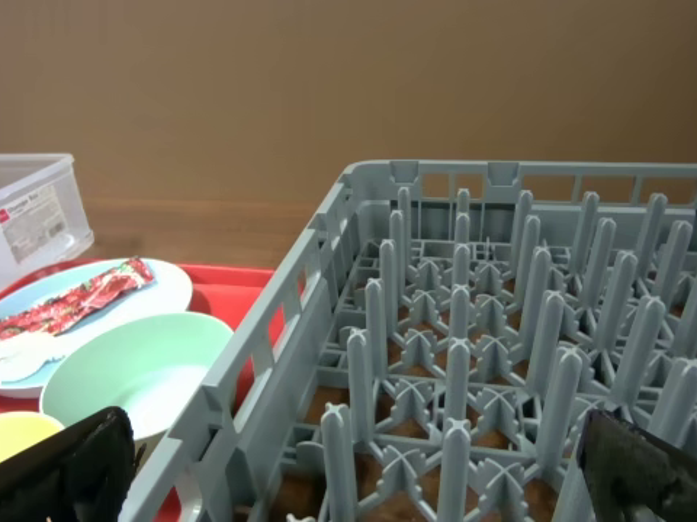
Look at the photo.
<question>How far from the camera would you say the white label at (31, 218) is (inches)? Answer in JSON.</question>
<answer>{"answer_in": 19.0}</answer>
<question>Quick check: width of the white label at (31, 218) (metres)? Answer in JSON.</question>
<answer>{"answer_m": 0.063}</answer>
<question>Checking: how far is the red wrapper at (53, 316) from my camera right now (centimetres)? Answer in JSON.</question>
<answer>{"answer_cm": 41.1}</answer>
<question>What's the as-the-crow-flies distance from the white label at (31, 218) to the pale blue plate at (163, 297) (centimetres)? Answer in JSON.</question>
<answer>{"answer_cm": 18.0}</answer>
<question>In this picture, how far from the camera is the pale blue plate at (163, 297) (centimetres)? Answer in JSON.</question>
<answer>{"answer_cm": 43.9}</answer>
